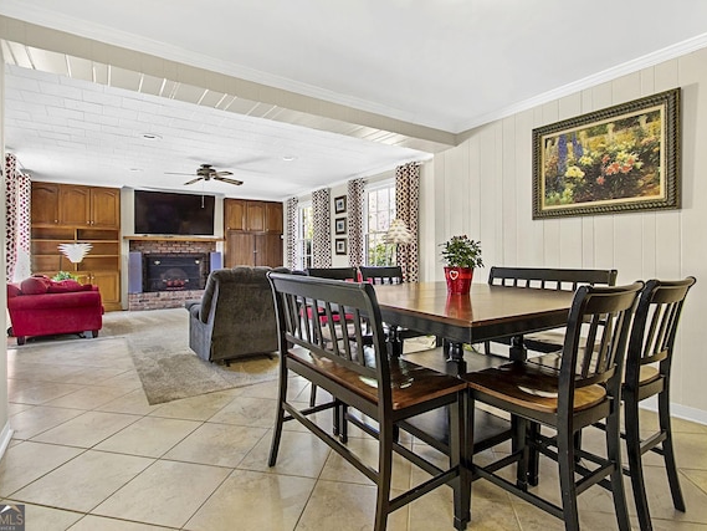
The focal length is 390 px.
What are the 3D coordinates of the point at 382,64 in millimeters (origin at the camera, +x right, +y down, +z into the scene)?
(214, -1531, 2939)

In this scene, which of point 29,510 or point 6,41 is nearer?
point 29,510

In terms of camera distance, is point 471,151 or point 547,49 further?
point 471,151

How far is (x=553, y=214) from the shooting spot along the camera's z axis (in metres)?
3.47

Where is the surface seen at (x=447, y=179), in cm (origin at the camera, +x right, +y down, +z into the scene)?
(109, -100, 452)

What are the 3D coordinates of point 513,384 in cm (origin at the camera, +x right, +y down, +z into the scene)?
(64, 48, 157)

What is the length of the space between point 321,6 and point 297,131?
2200 mm

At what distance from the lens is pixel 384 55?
2.81 m

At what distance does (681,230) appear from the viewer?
9.01 feet

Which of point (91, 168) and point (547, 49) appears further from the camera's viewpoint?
point (91, 168)

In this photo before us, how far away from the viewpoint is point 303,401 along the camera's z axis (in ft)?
9.80

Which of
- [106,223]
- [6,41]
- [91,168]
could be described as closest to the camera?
[6,41]

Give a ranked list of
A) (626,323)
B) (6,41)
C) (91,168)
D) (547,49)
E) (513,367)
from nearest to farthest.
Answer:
(626,323) < (513,367) < (6,41) < (547,49) < (91,168)

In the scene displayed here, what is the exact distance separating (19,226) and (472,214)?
22.6ft

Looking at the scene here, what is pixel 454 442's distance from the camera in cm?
161

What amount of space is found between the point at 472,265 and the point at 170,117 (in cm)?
343

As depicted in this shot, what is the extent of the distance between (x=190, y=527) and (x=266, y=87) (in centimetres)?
295

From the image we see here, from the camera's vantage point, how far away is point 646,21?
2461 mm

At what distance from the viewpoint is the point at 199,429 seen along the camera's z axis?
243 cm

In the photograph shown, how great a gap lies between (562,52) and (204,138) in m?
3.77

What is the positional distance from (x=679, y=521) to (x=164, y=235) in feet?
28.0

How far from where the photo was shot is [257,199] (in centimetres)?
928

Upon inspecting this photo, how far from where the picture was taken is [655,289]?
1.46 m
